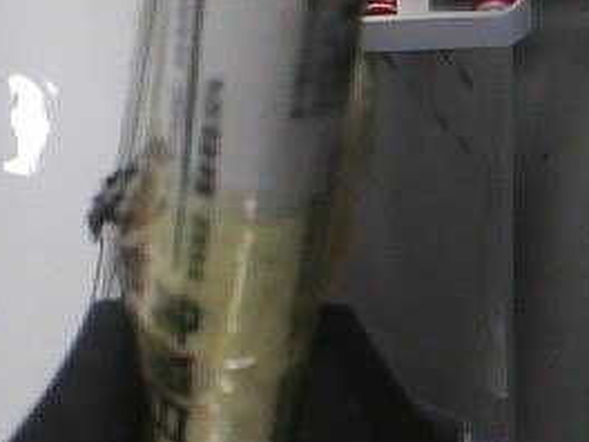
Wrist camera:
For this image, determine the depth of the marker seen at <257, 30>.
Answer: Around 8.7 cm
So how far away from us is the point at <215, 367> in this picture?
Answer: Around 10.4 cm
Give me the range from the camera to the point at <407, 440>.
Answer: Around 9.0 cm
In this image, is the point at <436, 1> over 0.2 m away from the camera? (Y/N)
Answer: Y
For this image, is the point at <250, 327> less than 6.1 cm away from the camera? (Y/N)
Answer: N
